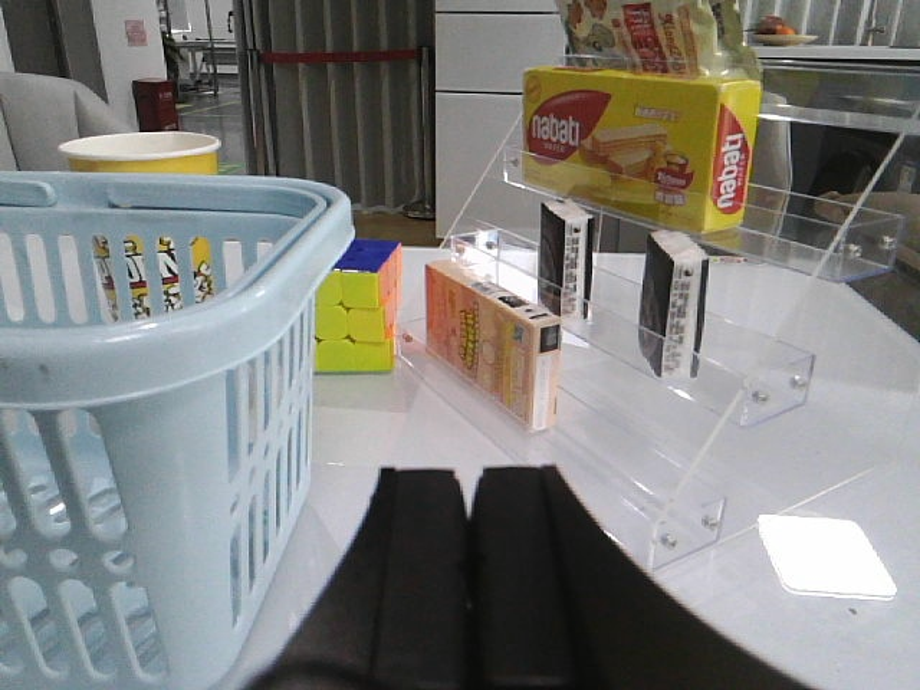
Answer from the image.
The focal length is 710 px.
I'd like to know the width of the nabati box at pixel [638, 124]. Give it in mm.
around 89 millimeters

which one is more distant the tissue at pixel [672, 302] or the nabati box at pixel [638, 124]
the nabati box

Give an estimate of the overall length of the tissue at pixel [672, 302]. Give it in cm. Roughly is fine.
around 9 centimeters

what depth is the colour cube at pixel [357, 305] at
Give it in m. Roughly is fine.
around 0.56 meters

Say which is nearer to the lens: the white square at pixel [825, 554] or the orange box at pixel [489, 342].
the white square

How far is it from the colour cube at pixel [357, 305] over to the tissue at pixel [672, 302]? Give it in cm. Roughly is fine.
around 25 centimeters

